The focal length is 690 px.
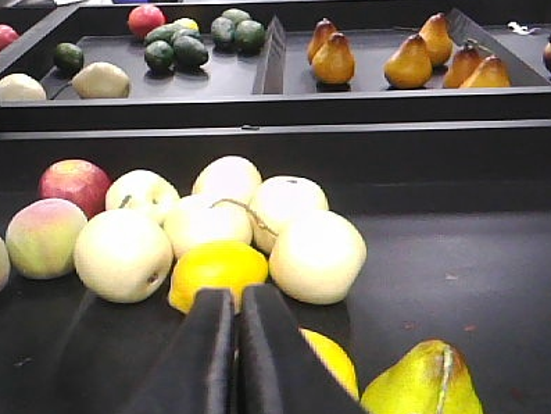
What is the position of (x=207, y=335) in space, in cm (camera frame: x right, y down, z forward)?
(-1.0, 1.8, 9.8)

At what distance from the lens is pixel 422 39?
3.775ft

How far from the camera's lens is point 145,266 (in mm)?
591

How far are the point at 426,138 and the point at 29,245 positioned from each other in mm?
462

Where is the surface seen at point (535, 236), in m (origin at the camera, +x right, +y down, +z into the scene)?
(0.263, 0.029, 0.727)

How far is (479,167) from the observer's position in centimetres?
83.8

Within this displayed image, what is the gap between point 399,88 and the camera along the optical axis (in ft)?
3.88

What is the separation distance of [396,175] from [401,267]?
0.19 meters

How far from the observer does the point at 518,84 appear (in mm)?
1091

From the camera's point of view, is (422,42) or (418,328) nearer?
(418,328)

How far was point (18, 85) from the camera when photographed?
0.98 metres

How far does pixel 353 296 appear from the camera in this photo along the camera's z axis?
24.81 inches

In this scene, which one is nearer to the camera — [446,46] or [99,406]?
[99,406]

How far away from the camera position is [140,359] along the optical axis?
1.815 ft

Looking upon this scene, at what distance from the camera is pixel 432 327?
0.59 meters

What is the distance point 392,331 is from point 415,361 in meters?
0.15

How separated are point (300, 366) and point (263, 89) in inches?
38.37

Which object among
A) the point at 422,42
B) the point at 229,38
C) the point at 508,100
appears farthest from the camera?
the point at 229,38

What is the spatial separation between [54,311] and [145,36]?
99.7 centimetres

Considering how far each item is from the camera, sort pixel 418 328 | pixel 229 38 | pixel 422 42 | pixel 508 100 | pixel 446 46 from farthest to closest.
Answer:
pixel 229 38, pixel 446 46, pixel 422 42, pixel 508 100, pixel 418 328

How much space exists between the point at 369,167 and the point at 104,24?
0.94 meters

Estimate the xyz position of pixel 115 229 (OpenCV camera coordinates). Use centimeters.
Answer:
(-13.9, 2.0, 59.4)

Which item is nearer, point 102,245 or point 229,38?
point 102,245
